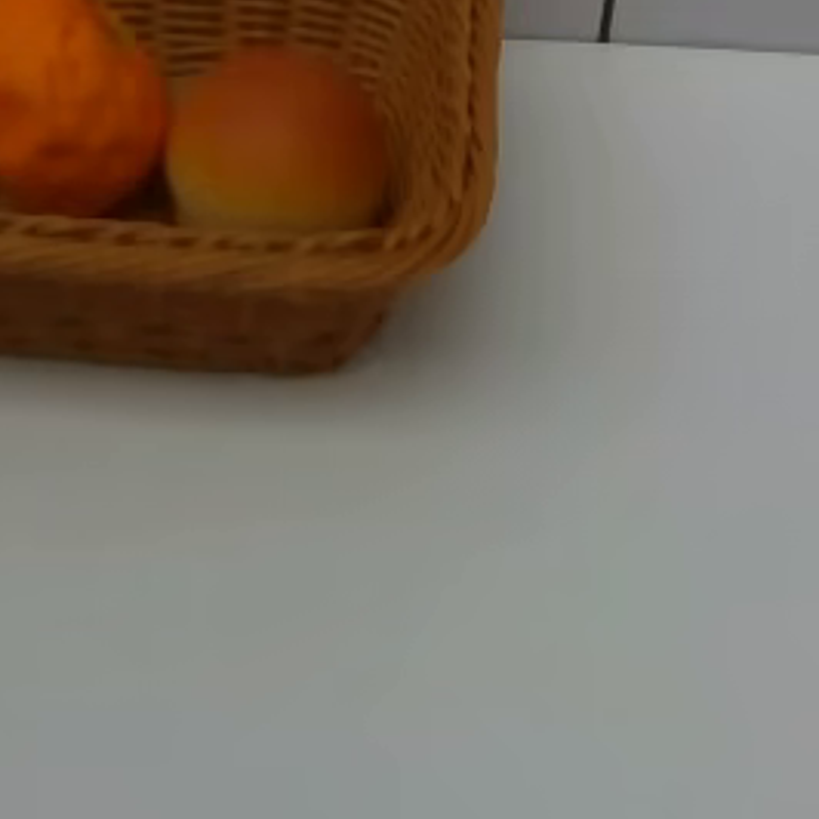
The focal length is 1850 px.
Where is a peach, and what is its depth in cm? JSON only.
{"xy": [278, 137], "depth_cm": 49.1}
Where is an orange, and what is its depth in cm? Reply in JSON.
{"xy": [53, 90], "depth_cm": 50.0}
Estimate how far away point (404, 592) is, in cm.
44.6
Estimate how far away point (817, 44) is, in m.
0.606
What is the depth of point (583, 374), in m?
0.500
